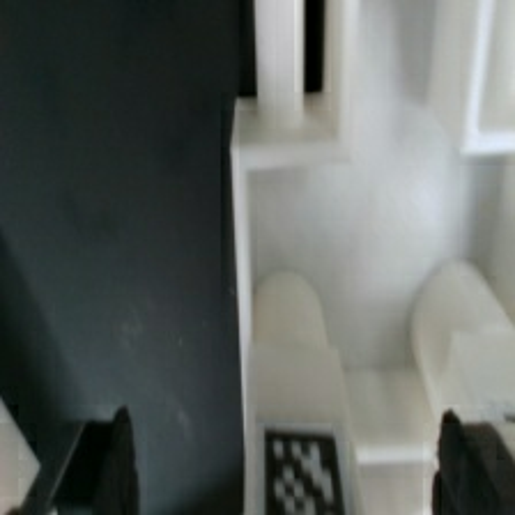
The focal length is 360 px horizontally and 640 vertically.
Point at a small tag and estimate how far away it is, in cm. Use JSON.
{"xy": [300, 472], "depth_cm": 9.7}
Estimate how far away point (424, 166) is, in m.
0.134
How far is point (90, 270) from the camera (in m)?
0.148
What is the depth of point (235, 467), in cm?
17.8
